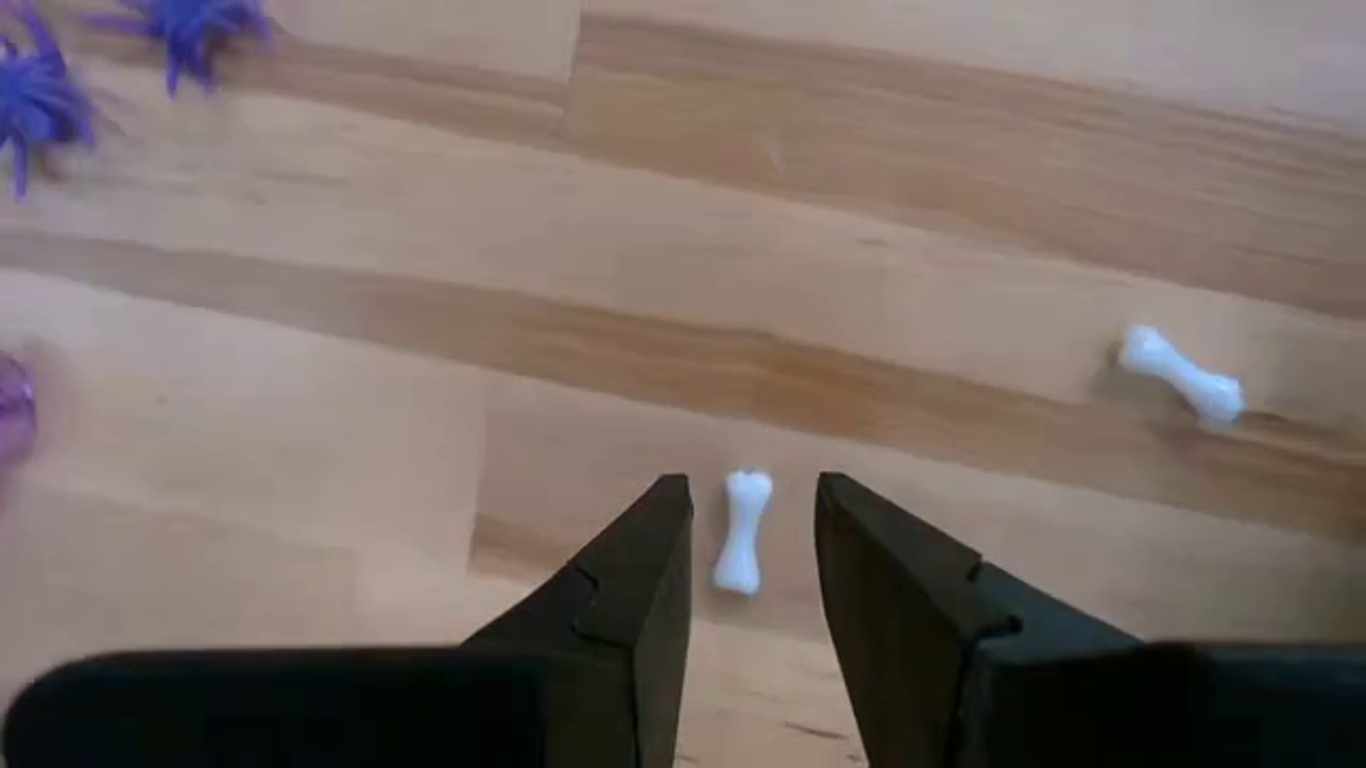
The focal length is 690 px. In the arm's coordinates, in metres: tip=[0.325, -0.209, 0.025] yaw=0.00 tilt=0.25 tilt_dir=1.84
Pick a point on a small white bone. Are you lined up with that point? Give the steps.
Small white bone: pixel (739, 530)
Where the gripper would land: (759, 456)
Error right in the picture: about -0.004 m
Error up in the picture: about -0.016 m
Picture right, in the arm's axes = (cos(yaw), sin(yaw)) = (cos(0.00), sin(0.00)) = (1.000, 0.000)
Picture up, in the arm's axes = (-sin(yaw), cos(yaw)) = (0.000, 1.000)
Move = error right * picture right + error up * picture up = -0.004 * (1.000, 0.000) + (-0.016) * (0.000, 1.000) = (-0.004, -0.016) m
Goal = tip + move = (0.325, -0.209) + (-0.004, -0.016) = (0.321, -0.225) m
Length of the move = sqrt((-0.004)^2 + (-0.016)^2) = 0.016 m
Lined up (within 0.02 m)? 0.016 < 0.02, so yes
